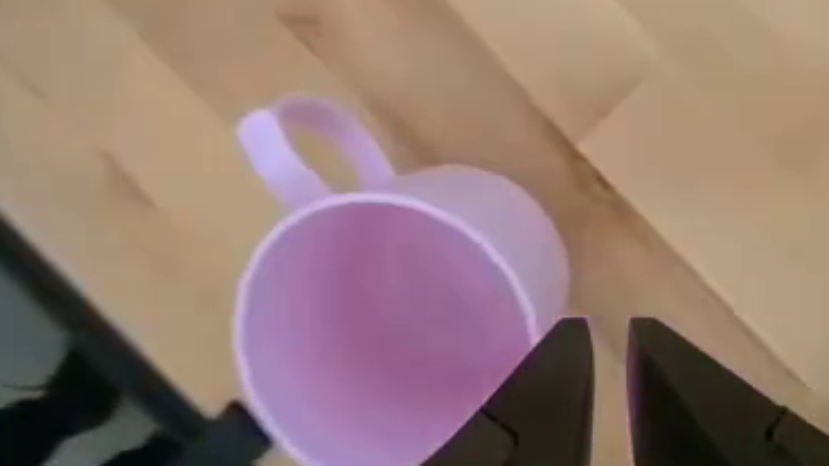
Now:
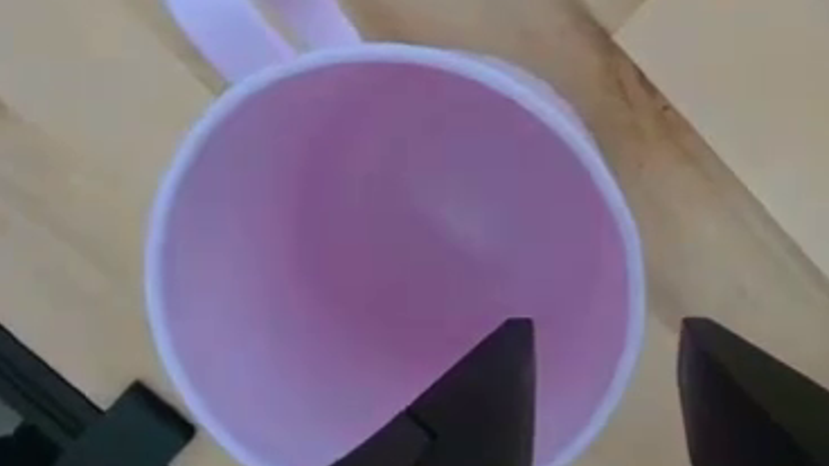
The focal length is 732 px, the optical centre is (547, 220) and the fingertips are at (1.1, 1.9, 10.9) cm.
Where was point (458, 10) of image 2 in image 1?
[462, 129]
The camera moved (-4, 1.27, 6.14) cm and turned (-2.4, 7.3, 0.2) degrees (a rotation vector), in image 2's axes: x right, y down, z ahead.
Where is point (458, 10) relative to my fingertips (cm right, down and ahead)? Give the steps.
Match in image 1: (462, 129)
Lens distortion: small
With the camera's turn undone = (462, 129) rotated by (2.4, -7.3, -0.2) degrees = (364, 96)
Disparity in x = 364 - 458 = -94 px
Pixels from centre = 364 - 547 = -183 px
Depth = (focal length * move right - pixels from centre * move ahead) / disparity = (732 * (-4) - (-183) * 6.14) / (-94) = (-2928 - (-1123.62)) / (-94) = -1804.38 / (-94) = 19.2 cm
Right of the camera = (x - centre x) * depth / focal length = (458 - 547) * 19.2 / 732 = -2.3 cm
Down from the camera = (y - centre y) * depth / focal length = (10 - 220) * 19.2 / 732 = -5.5 cm
Offset = (right, down, depth) - fingertips = (-2.3, -5.5, 19.2) - (1.1, 1.9, 10.9) = (-3.4, -7.4, 8.3) cm
If I closed now, would that point be between the fingertips? no
